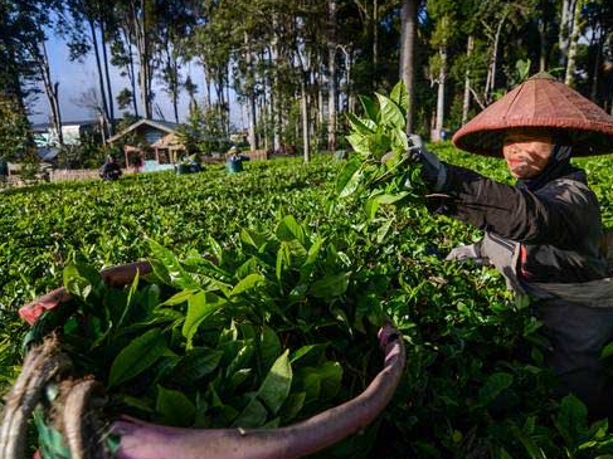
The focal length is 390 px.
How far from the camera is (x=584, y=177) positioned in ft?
6.04

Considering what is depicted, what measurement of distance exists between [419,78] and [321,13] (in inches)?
888

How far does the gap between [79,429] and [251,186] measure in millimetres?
7478

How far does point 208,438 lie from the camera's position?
0.70m

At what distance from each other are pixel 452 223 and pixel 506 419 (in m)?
2.29

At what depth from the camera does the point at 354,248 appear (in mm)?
2829

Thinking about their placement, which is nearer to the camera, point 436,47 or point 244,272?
point 244,272

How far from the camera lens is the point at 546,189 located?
67.3 inches

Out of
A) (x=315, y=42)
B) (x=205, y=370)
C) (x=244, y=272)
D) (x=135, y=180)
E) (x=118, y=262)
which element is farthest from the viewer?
(x=315, y=42)

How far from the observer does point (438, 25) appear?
28.8 metres

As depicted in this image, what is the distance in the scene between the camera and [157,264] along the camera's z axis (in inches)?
53.2

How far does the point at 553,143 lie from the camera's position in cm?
188

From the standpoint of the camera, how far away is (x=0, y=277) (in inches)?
117

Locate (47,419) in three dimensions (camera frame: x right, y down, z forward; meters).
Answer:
(-0.47, 0.35, 0.72)

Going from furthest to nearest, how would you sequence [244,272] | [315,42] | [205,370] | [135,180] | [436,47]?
[436,47] → [315,42] → [135,180] → [244,272] → [205,370]

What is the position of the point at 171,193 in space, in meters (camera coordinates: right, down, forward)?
(-2.62, -0.71, 7.71)

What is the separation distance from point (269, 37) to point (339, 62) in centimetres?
2216

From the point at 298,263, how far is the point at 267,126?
1426 inches

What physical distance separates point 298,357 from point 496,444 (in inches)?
31.3

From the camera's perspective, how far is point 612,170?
549 cm

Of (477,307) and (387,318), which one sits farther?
(477,307)

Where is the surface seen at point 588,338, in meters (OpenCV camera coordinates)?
(1.45, 0.57, 1.95)

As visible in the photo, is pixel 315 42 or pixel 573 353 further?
pixel 315 42
